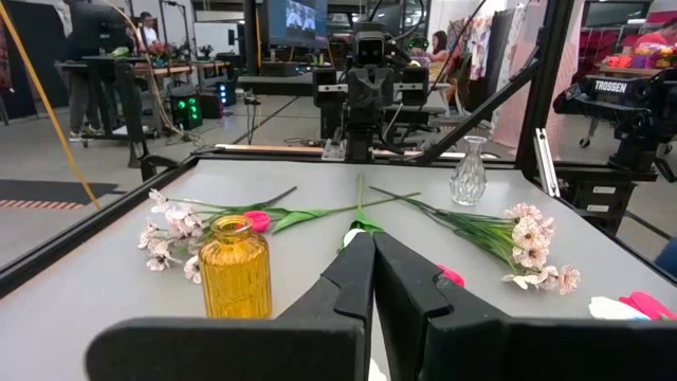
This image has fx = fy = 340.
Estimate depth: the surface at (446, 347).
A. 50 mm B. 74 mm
A.
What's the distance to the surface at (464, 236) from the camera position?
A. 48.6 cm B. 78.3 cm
A.
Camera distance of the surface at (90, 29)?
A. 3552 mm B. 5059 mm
A.
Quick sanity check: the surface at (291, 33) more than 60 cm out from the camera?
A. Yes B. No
A.
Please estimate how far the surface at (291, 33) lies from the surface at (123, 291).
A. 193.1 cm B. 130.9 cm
B.
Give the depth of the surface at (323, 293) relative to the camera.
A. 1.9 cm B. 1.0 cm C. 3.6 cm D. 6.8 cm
D.
